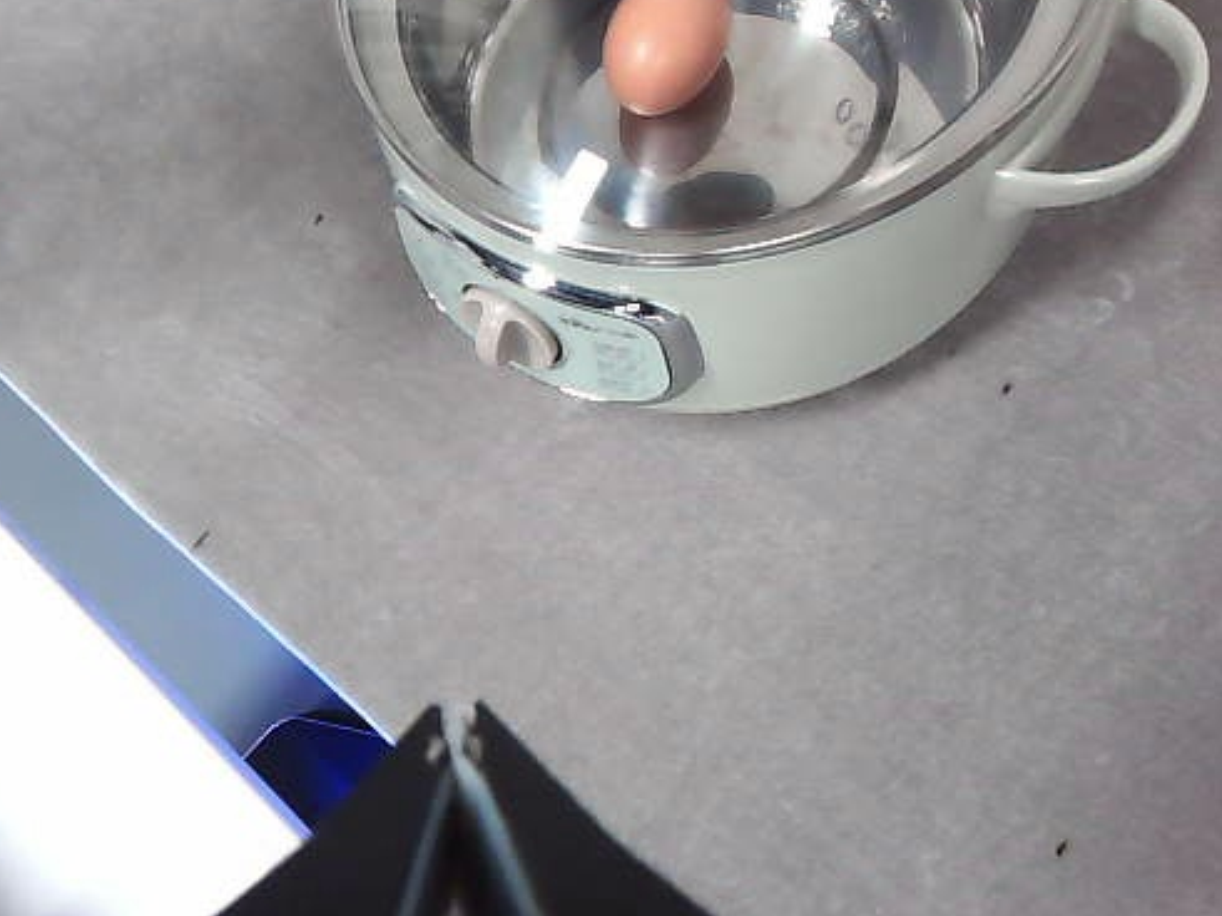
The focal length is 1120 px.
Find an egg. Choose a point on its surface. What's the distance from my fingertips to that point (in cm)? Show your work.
Where the fingertips would meet: at (456, 733), depth ≈ 13.4 cm
Egg: at (668, 36), depth ≈ 40.7 cm
Ahead = object depth - fingertip depth = 40.7 - 13.4 = 27.3 cm
Right of the fingertips ≈ 7.6 cm
Down from the fingertips ≈ -19.9 cm
Total distance = sqrt(ahead^2 + right^2 + down^2) = sqrt(27.3^2 + 7.6^2 + (-19.9)^2) = 34.6 cm
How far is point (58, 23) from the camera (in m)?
0.596
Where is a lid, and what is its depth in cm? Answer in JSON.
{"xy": [894, 46], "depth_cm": 43.7}
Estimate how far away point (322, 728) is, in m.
1.164
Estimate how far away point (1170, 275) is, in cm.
42.2
